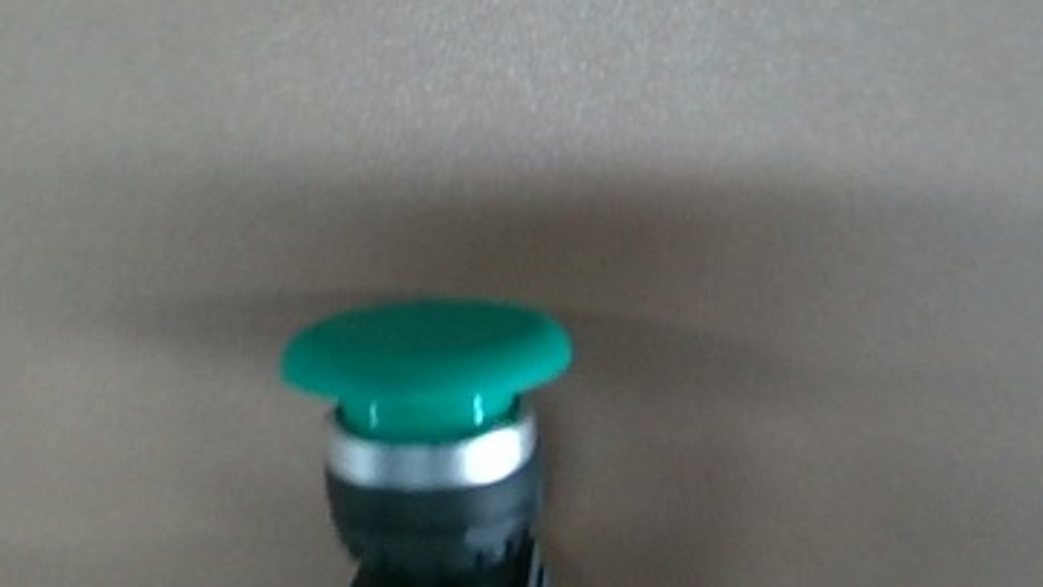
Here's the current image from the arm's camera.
From the lens, the green cap near (417, 371) is about 0.137 metres away.
A ruler laid along the green cap near (417, 371) would read about 0.036 metres.
